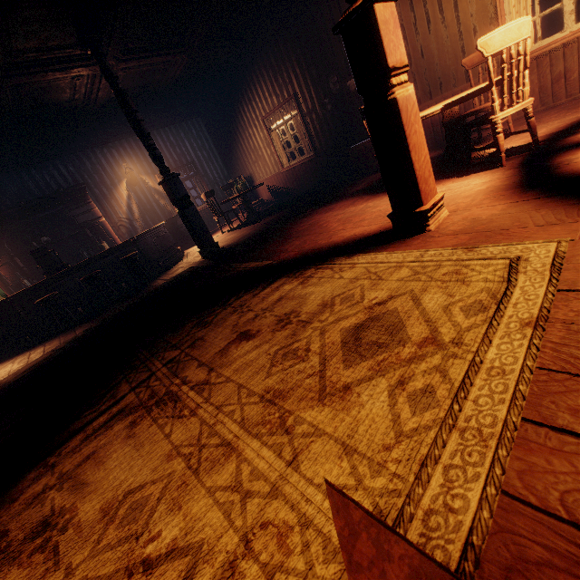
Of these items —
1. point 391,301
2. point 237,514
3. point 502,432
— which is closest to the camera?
point 502,432

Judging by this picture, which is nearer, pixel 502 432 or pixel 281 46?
pixel 502 432

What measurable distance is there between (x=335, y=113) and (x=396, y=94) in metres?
5.99

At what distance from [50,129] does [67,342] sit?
5.80 meters

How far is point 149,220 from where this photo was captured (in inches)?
389

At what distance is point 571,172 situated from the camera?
228 centimetres

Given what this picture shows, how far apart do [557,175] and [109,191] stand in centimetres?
1058

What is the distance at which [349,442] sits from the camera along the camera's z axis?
1041mm

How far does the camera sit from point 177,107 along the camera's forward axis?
371 inches

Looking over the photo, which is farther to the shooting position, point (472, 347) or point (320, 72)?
point (320, 72)

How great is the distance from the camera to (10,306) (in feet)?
18.8

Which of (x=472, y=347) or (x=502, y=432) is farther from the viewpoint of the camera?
(x=472, y=347)

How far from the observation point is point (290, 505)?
3.07 ft

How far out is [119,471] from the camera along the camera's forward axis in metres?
1.41

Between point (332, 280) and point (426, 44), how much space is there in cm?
583

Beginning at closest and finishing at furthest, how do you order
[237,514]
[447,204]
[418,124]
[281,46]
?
[237,514] < [418,124] < [447,204] < [281,46]

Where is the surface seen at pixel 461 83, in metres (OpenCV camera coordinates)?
(3.16, -3.79, 5.33)

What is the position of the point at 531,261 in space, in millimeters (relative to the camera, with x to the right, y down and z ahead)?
(1252, -148, 1503)

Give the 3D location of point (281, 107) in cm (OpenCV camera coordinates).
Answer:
(-24, -513, 815)

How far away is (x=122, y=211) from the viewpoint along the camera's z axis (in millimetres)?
9359

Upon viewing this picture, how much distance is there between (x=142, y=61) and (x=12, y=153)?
429 cm

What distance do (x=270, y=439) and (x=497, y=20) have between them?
6791 mm

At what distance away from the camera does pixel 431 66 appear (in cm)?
548
